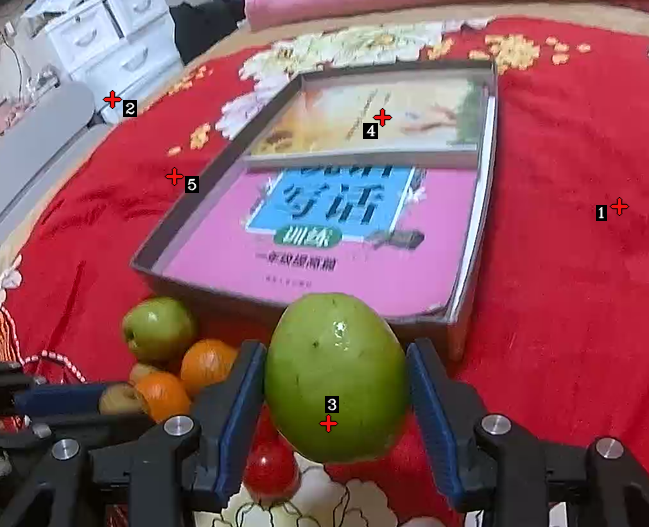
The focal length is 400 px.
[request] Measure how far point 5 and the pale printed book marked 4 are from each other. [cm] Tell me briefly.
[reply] 22.7 centimeters or so.
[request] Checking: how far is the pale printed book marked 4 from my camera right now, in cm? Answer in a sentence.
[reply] Its depth is about 33.6 centimeters.
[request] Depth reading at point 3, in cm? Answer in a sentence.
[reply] The camera is 9.5 centimeters from point 3.
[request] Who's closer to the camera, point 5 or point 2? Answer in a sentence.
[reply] The nearer one is point 5.
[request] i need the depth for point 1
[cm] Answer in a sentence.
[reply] Its depth is about 19.9 centimeters.
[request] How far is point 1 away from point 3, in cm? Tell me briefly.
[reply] Best guess: 22.7 centimeters.
